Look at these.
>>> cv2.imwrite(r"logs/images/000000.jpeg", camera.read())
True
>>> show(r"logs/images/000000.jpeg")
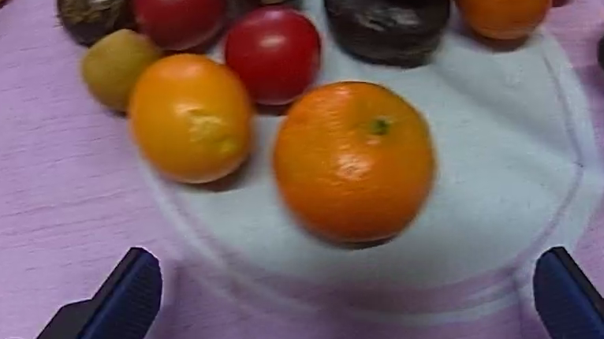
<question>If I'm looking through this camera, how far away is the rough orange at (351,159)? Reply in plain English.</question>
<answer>Approximately 11.3 centimeters.</answer>
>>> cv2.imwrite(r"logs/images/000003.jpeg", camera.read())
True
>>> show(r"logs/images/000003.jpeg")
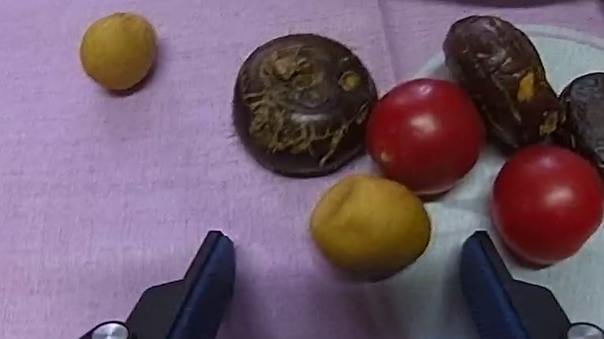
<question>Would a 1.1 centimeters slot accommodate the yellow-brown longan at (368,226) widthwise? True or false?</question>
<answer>false</answer>
